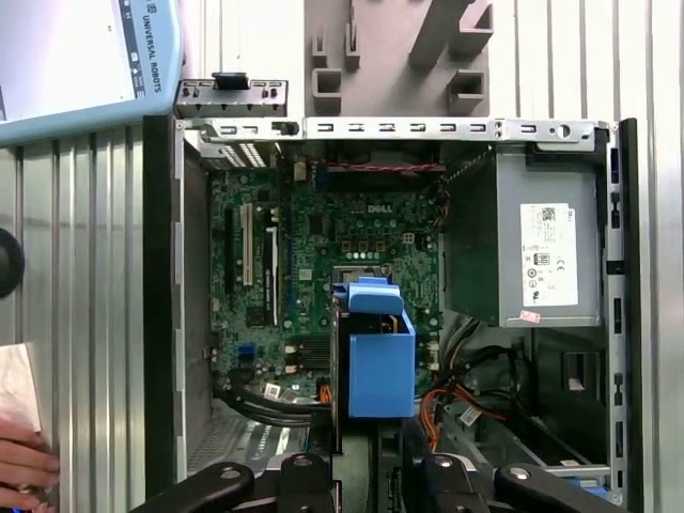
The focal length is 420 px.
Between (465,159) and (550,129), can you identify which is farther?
(465,159)

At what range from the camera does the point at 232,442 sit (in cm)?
38.0

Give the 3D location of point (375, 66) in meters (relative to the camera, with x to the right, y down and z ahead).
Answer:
(0.037, -0.217, 0.468)

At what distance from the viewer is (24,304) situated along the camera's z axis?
0.457 metres

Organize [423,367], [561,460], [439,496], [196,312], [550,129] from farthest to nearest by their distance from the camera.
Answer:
[423,367]
[196,312]
[561,460]
[550,129]
[439,496]

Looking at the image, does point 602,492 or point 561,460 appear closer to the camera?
point 602,492

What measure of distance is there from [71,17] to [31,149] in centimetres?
14.5

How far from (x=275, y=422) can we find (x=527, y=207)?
278 mm

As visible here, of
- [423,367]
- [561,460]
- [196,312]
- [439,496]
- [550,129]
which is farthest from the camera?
[423,367]

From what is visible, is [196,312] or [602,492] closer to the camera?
[602,492]

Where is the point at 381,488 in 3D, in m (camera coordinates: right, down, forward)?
(0.012, 0.069, 0.127)

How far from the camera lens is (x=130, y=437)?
0.461 m

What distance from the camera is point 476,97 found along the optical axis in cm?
43.4

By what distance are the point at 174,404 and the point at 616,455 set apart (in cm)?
32.4

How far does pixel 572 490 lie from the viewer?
0.319 feet

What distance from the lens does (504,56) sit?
1.582ft

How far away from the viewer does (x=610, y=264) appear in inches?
12.27

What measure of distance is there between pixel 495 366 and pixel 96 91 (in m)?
0.517

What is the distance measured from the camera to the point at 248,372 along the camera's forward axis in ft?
1.409

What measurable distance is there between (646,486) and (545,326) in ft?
1.092

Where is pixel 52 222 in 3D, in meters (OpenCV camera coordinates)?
(-0.319, -0.043, 0.461)

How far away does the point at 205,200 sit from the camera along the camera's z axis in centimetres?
43.8
